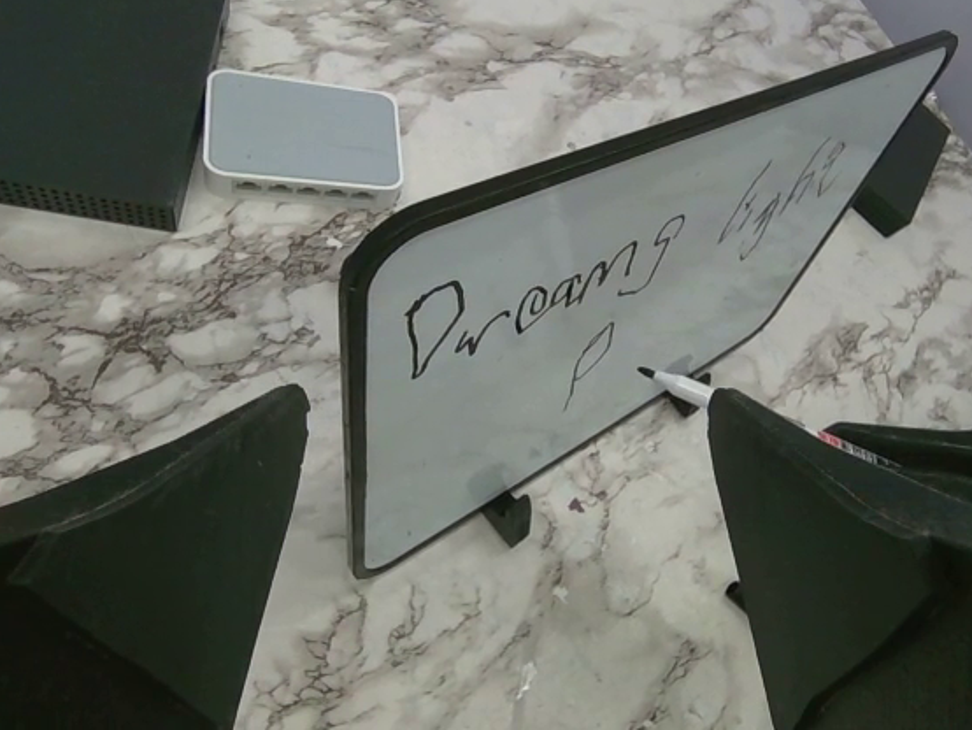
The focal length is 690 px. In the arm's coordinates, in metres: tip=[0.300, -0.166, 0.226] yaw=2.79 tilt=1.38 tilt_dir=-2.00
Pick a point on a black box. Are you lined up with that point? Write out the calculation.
Black box: at (93, 55)
Going straight down, the gripper lands at: (384, 526)
Gap right in the picture ≈ -0.164 m
Gap up in the picture ≈ 0.223 m
Picture right, in the arm's axes = (cos(yaw), sin(yaw)) = (cos(2.79), sin(2.79)) = (-0.939, 0.344)
Picture up, in the arm's axes = (-sin(yaw), cos(yaw)) = (-0.344, -0.939)
Move = gap right × picture right + gap up × picture up = -0.164 × (-0.939, 0.344) + 0.223 × (-0.344, -0.939) = (0.077, -0.266) m
New position = tip + move = (0.300, -0.166) + (0.077, -0.266) = (0.377, -0.432) m
Length of the move = √(0.077² + (-0.266)²) = 0.277 m
Lined up (within 0.02 m)? 0.277 ≥ 0.02, so no
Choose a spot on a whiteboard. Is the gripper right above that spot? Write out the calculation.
Whiteboard: at (506, 304)
Going straight down, the gripper lands at: (384, 526)
Gap right in the picture ≈ 0.013 m
Gap up in the picture ≈ 0.047 m
Picture right, in the arm's axes = (cos(yaw), sin(yaw)) = (cos(2.79), sin(2.79)) = (-0.939, 0.344)
Picture up, in the arm's axes = (-sin(yaw), cos(yaw)) = (-0.344, -0.939)
Move = gap right × picture right + gap up × picture up = 0.013 × (-0.939, 0.344) + 0.047 × (-0.344, -0.939) = (-0.028, -0.040) m
New position = tip + move = (0.300, -0.166) + (-0.028, -0.040) = (0.272, -0.206) m
Length of the move = √((-0.028)² + (-0.040)²) = 0.049 m
Lined up (within 0.02 m)? 0.049 ≥ 0.02, so no
